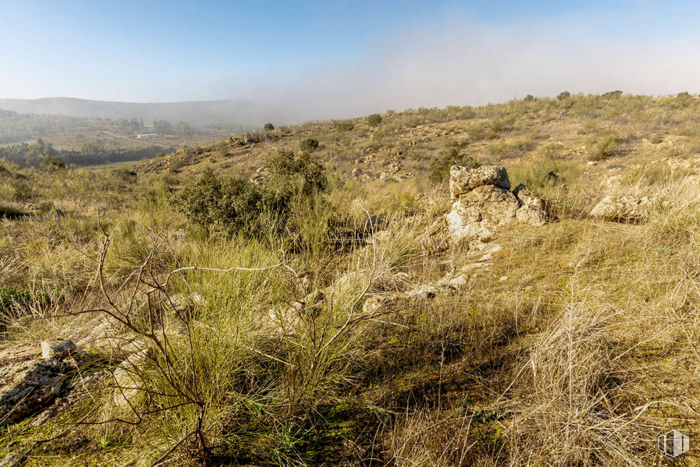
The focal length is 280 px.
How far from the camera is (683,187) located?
143 inches

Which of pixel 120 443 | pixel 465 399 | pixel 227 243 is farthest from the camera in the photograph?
pixel 227 243

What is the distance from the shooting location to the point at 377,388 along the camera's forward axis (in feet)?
5.51

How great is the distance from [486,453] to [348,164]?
1633 centimetres

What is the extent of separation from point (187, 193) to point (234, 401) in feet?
15.6

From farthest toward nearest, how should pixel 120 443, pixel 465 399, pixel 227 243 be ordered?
pixel 227 243 > pixel 465 399 > pixel 120 443

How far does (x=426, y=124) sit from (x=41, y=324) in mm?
25860

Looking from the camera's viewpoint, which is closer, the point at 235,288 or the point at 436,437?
the point at 436,437

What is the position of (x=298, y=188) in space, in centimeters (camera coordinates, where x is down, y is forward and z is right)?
(-92, 571, -106)

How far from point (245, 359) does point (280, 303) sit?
0.55 meters

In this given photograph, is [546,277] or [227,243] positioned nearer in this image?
[546,277]

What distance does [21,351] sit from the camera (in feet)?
5.93

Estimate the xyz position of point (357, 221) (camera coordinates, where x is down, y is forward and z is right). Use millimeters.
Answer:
(-232, 5445, 147)

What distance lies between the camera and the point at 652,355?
173 cm

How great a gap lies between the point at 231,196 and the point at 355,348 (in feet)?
13.1

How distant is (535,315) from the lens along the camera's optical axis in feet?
7.25

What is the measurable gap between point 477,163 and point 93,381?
1138 centimetres

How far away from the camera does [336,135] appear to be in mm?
24656

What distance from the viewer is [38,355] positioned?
67.4 inches

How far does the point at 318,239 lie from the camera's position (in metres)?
4.09

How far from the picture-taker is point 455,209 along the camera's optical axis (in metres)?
4.75

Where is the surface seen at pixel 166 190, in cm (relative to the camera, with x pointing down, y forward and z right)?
(-146, 936, -619)

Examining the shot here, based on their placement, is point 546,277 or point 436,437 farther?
point 546,277
